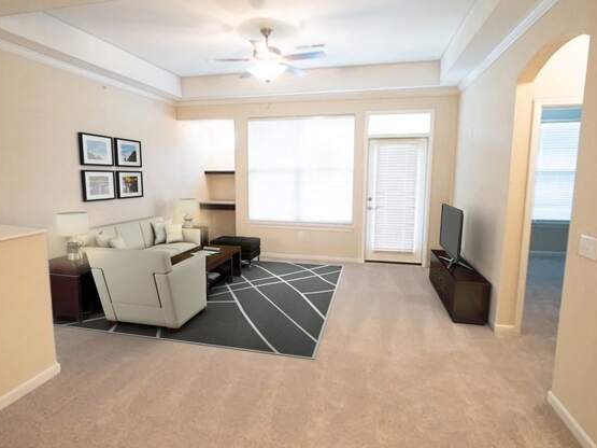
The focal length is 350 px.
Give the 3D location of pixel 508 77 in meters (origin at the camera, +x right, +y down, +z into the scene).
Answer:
(1.90, -1.34, 3.23)

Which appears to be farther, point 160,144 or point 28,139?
point 160,144

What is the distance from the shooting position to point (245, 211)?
20.3 feet

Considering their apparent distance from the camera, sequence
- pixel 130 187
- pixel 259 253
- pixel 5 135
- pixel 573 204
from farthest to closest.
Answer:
pixel 259 253 → pixel 130 187 → pixel 5 135 → pixel 573 204

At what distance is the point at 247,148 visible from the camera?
600 cm

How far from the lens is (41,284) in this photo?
237 cm

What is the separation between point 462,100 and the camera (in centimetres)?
507

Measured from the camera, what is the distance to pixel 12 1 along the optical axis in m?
2.45

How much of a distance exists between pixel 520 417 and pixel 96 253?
3374mm

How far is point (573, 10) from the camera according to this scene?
7.22ft

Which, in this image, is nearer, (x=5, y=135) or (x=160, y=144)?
(x=5, y=135)

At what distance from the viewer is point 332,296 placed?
166 inches

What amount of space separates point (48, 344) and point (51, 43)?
2.95 meters

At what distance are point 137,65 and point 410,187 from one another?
4.41 metres

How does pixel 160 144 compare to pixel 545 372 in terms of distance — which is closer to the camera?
pixel 545 372

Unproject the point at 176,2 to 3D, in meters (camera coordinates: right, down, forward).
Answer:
(-1.11, -2.02, 3.10)

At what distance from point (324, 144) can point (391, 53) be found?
5.60 ft

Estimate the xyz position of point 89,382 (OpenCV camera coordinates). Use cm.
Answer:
(-149, 113, 240)

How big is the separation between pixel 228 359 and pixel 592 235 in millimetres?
2519

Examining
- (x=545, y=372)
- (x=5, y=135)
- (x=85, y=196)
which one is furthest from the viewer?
(x=85, y=196)

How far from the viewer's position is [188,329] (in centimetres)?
325

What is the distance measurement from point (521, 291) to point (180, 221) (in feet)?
16.2

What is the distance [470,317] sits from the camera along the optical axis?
3.52 metres
